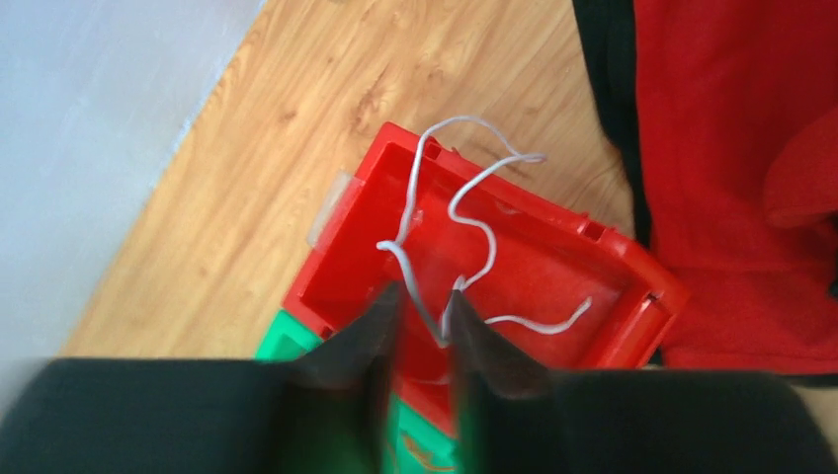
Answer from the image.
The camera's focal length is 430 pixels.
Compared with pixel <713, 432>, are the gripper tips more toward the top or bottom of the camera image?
The gripper tips are closer to the top edge than pixel <713, 432>.

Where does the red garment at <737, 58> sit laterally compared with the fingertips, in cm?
17.0 cm right to line up with the red garment at <737, 58>.

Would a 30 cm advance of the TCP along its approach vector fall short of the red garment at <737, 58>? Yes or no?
no

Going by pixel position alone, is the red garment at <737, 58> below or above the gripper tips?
The red garment at <737, 58> appears above the gripper tips in the image.

